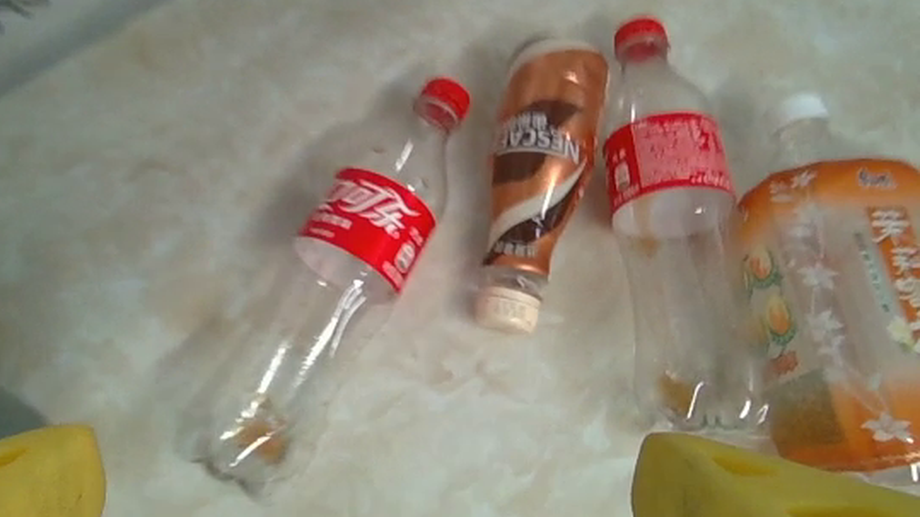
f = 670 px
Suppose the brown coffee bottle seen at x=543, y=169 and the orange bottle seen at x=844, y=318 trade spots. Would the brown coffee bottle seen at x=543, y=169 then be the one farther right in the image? yes
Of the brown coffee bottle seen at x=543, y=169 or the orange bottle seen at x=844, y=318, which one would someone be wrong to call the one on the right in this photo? the brown coffee bottle
